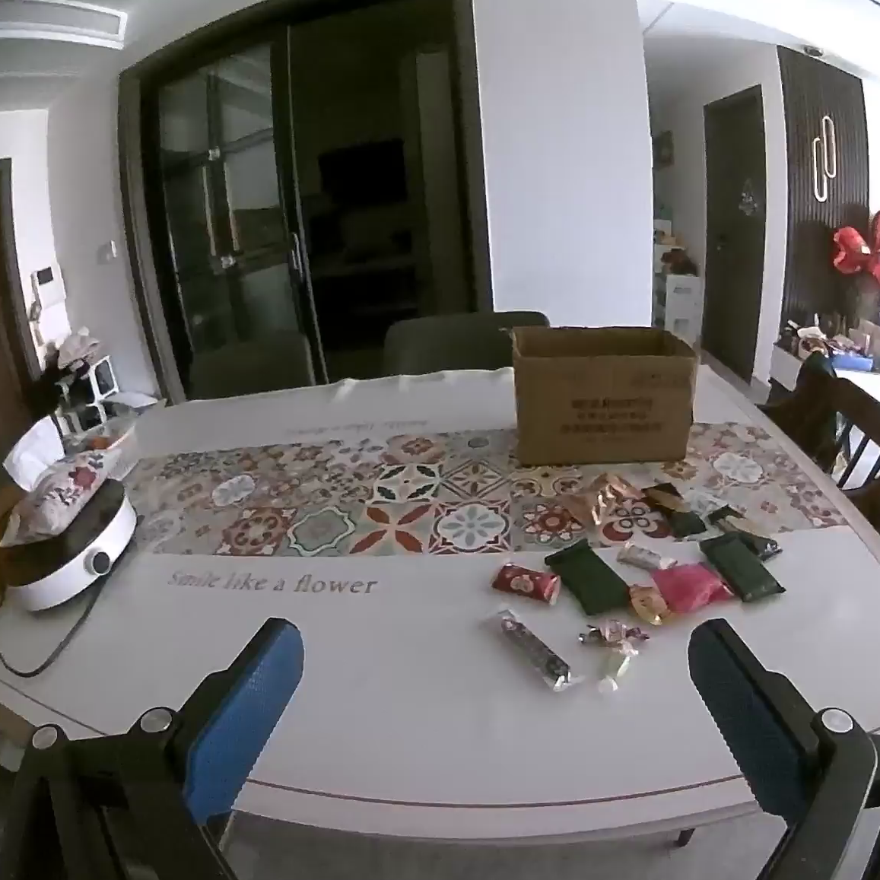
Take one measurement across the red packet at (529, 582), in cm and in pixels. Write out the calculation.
True size ≈ 6.0 cm
Edges: (496, 574), (560, 590)
Size in the image = sqrt((560 - 496)^2 + (590 - 574)^2) = 66 px
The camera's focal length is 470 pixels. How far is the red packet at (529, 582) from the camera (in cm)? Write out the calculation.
Depth = focal length * true size / size in the image = 470 * 6.0 / 66 = 42.7 cm
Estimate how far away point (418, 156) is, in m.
1.45
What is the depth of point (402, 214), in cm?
157.4
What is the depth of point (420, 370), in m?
0.98
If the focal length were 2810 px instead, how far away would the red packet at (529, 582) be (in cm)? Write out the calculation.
Depth = focal length * true size / size in the image = 2810 * 6.0 / 66 = 255.5 cm
